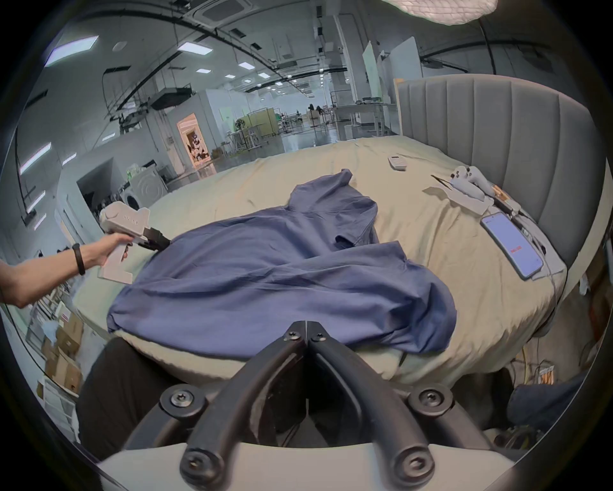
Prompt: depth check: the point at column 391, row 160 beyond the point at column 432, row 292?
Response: Yep.

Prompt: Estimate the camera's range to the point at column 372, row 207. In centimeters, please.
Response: 34.2 centimetres.

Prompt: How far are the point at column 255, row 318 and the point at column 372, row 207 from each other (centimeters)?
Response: 28.9 centimetres.

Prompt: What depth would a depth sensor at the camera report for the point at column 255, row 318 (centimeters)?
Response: 21.8 centimetres.

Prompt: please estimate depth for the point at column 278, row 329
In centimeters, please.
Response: 19.4 centimetres.

